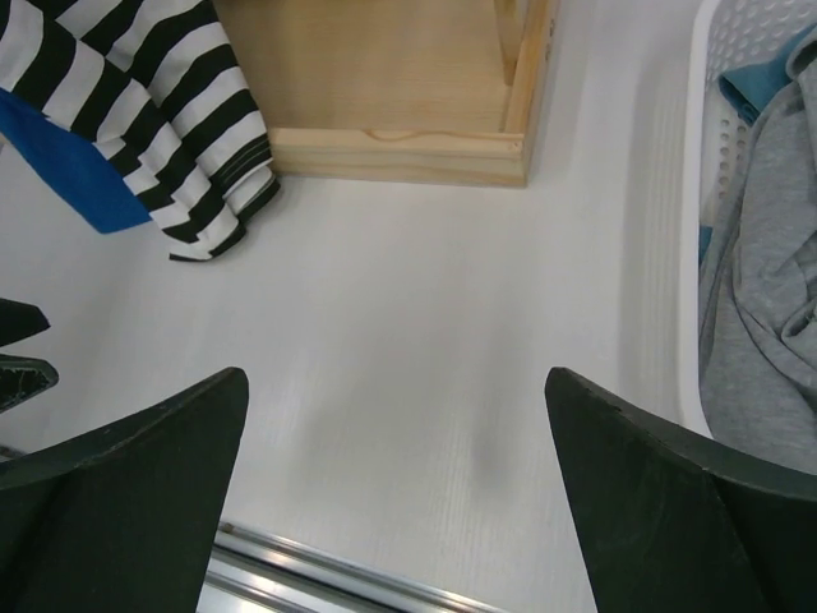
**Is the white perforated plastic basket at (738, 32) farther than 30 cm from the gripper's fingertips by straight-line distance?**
yes

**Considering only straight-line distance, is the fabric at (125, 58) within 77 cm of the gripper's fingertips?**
yes

